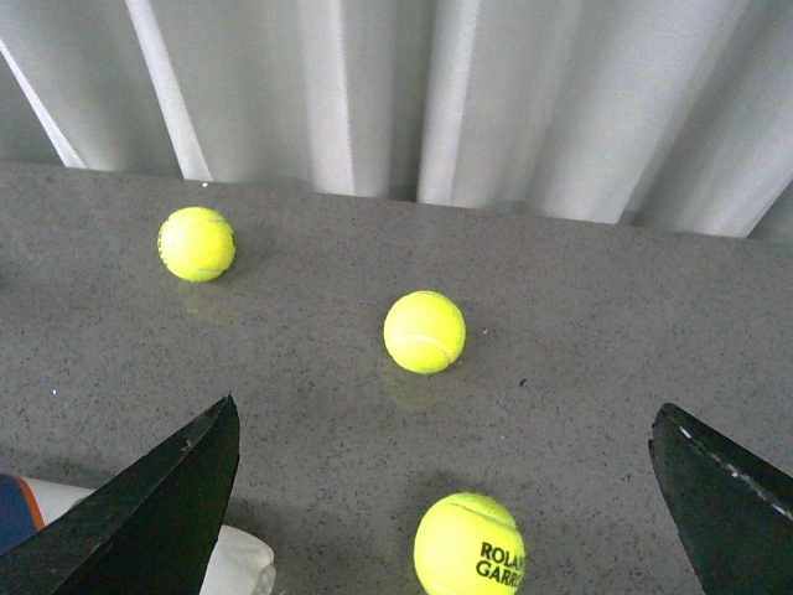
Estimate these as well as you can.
Range to the yellow ball near (x=468, y=552) (centimeters)? Number only.
Answer: 27.5
Up or down relative to the camera picture to get the arm pointing at the yellow ball near (x=468, y=552)?
Answer: down
Lateral shift needed to align the end effector with the yellow ball near (x=468, y=552) (centimeters)? Number only. Count right as positive.
Answer: 3.2
